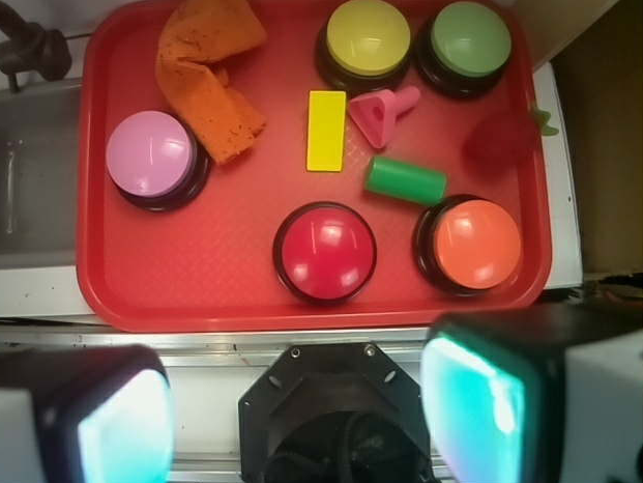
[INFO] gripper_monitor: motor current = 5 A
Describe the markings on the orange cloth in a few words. Small dark specks
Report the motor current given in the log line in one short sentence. The motor current is 5 A.
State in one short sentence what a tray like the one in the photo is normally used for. It is normally used for holding and carrying items.
Where along the depth axis is the green button @ column 469, row 39, counting from the camera? Use a full sentence. Seen from the camera, the green button @ column 469, row 39 lies at a depth of 287mm.
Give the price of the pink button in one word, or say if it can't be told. Unknown
